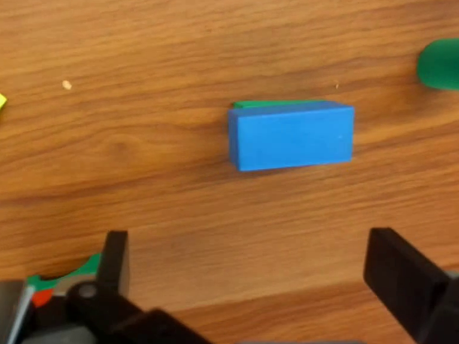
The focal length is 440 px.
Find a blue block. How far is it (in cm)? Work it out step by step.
Location: (291, 134)
Edges: (289, 105), (294, 166)
Apparent size = sqrt((294 - 289)^2 + (166 - 105)^2) = 61 px
Real size: about 3.5 cm
Depth = focal length * real size / apparent size = 440 * 3.5 / 61 = 25.2 cm
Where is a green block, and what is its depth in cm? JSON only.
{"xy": [44, 284], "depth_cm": 29.9}
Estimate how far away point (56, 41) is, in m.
0.27
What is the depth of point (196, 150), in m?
0.29
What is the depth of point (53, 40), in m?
0.27
